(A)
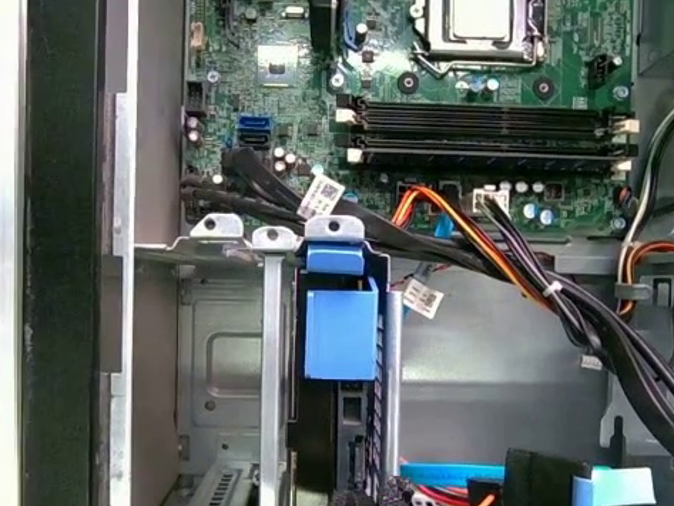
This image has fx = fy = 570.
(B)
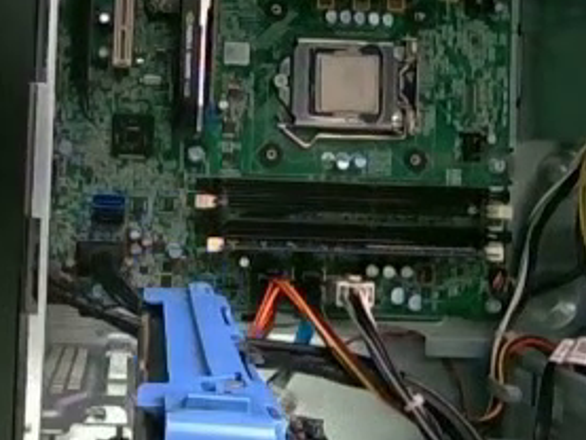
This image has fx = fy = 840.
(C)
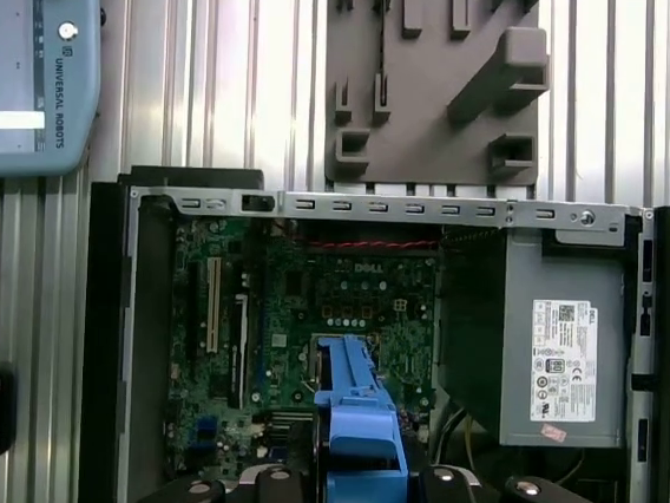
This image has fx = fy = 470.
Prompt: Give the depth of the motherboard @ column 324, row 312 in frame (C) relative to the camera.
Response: The motherboard @ column 324, row 312 in frame (C) lies at roughly 0.43 m from the camera.

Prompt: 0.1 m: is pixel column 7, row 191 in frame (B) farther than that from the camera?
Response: yes

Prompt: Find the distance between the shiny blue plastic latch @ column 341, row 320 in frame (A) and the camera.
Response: The scene depth at the shiny blue plastic latch @ column 341, row 320 in frame (A) is 0.16 m.

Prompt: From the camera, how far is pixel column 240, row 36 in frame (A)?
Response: From where the picture was taken, pixel column 240, row 36 in frame (A) is about 0.31 m away.

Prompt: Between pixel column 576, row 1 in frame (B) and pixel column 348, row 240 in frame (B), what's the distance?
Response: The vector from pixel column 576, row 1 in frame (B) to pixel column 348, row 240 in frame (B) has a length of 0.16 m.

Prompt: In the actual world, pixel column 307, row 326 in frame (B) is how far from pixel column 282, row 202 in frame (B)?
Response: A straight line from pixel column 307, row 326 in frame (B) to pixel column 282, row 202 in frame (B) would be 0.07 m long.

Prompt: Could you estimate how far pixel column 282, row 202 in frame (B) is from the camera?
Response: From the lens, pixel column 282, row 202 in frame (B) is about 0.43 m away.

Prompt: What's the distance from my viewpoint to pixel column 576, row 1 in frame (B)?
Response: The picture puts pixel column 576, row 1 in frame (B) at a depth of 0.41 m.

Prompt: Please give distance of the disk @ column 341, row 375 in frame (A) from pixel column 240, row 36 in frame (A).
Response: A string stretched from the disk @ column 341, row 375 in frame (A) to pixel column 240, row 36 in frame (A) would measure 0.22 m.

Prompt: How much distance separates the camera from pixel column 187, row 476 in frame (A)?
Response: The distance between the lens and pixel column 187, row 476 in frame (A) is 0.30 m.

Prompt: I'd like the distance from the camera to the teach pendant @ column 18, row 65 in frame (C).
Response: The teach pendant @ column 18, row 65 in frame (C) sits 0.41 m from the camera.

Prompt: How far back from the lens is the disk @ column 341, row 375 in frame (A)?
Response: The picture puts the disk @ column 341, row 375 in frame (A) at a depth of 0.16 m.

